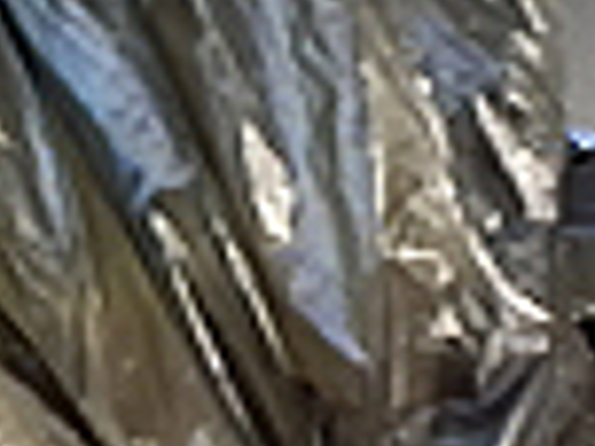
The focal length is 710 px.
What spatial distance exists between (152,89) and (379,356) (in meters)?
0.061

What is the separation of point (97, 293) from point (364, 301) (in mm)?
46

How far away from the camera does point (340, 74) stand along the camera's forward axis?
12.5 centimetres

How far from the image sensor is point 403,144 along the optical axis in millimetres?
129

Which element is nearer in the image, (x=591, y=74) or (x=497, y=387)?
(x=497, y=387)

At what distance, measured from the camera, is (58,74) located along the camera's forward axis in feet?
0.404

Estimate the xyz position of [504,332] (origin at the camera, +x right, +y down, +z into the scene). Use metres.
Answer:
(0.037, 0.020, 0.139)

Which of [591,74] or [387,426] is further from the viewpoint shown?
[591,74]

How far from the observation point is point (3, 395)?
0.128 meters

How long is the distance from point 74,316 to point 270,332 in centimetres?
3.5

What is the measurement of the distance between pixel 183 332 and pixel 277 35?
5.5cm

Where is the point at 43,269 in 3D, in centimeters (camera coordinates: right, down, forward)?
(-4.5, 0.8, 12.1)

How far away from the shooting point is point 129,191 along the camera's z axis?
0.123m

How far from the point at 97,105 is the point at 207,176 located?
0.078 feet

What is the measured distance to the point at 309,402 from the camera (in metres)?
0.132

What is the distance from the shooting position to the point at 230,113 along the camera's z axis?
12.2cm

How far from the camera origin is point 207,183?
0.123 m

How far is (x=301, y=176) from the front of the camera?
0.123m

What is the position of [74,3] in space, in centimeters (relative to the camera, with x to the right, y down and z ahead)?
(-4.0, -4.0, 12.2)

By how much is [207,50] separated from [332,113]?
0.080ft
